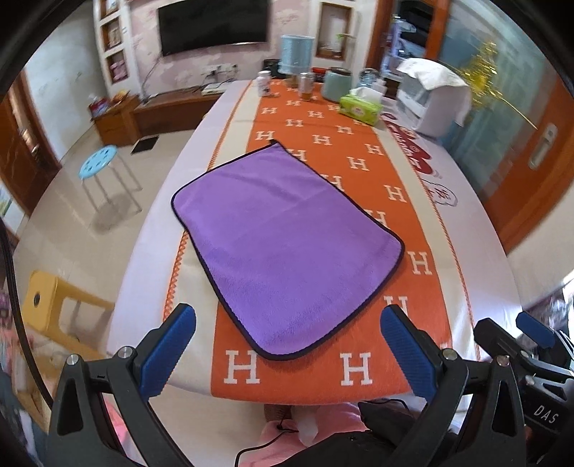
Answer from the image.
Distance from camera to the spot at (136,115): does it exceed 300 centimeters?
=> No
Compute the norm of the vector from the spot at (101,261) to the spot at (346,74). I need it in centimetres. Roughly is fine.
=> 169 centimeters
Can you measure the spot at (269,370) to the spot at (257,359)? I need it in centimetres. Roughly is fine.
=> 2 centimeters
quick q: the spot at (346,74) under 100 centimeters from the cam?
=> Yes
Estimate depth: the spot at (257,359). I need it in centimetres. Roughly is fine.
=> 25 centimeters
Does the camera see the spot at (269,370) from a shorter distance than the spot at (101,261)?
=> Yes
